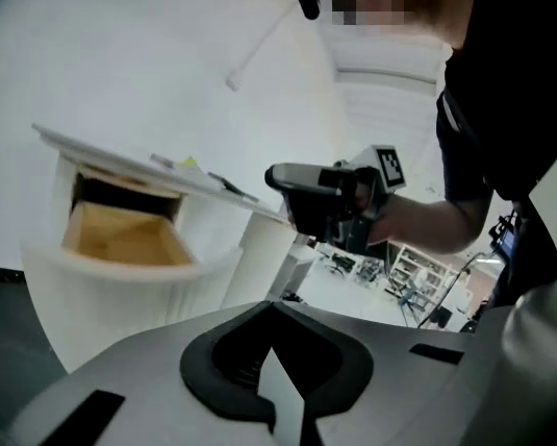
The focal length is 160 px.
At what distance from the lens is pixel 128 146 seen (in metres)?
0.46

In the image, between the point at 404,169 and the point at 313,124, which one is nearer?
the point at 313,124

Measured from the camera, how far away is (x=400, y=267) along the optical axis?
478.9cm

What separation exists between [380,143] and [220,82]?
9.050 feet

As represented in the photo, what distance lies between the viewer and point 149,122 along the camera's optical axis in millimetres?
482

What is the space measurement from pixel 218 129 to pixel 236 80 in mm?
301

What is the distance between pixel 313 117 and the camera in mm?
1400

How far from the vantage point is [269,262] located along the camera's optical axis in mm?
838

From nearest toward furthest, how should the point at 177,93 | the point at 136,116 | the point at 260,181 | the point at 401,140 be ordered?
the point at 136,116 → the point at 177,93 → the point at 260,181 → the point at 401,140

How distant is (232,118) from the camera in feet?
2.60

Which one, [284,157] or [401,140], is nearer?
[284,157]

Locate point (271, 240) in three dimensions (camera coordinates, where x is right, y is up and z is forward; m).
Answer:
(-0.037, -0.089, 0.806)

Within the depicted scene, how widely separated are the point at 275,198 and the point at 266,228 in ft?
2.38

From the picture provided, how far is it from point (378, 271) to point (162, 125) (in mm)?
5375

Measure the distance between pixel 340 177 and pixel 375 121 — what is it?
8.685ft

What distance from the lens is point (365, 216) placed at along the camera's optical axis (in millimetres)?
183

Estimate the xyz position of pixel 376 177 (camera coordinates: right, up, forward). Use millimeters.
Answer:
(119, 55, 173)

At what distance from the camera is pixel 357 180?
0.591 feet

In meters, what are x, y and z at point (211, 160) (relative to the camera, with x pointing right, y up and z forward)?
(-0.376, 0.358, 0.817)

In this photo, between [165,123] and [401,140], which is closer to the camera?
[165,123]

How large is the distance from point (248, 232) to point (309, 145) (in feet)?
4.06

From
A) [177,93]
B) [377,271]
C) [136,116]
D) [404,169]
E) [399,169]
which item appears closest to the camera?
[399,169]

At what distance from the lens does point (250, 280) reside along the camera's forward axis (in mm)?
837
